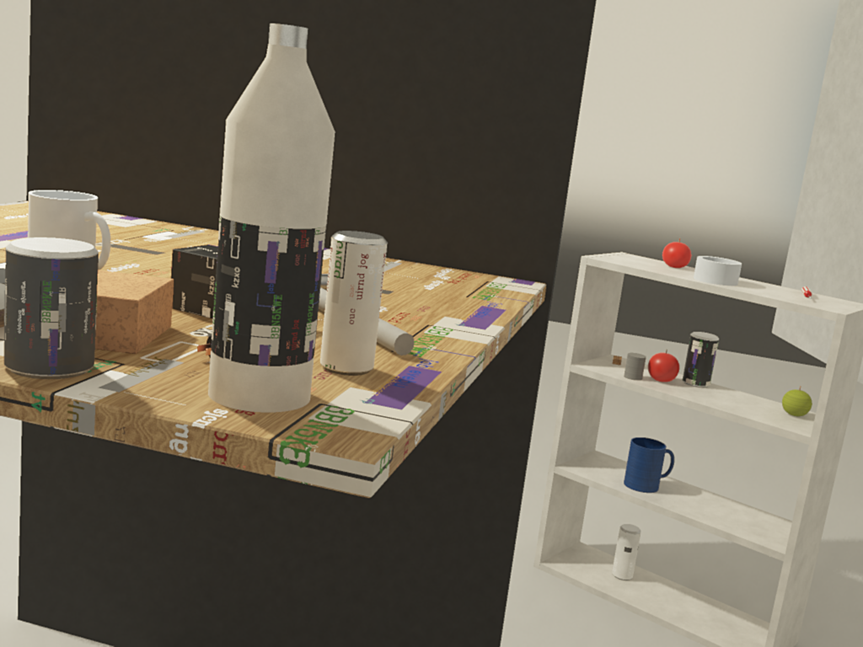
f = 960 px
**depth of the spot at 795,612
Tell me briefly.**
In camera coordinates, the spot at 795,612 has a depth of 7 feet.

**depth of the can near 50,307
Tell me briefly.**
In camera coordinates, the can near 50,307 has a depth of 3 feet.

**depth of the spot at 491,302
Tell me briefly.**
In camera coordinates, the spot at 491,302 has a depth of 4 feet.

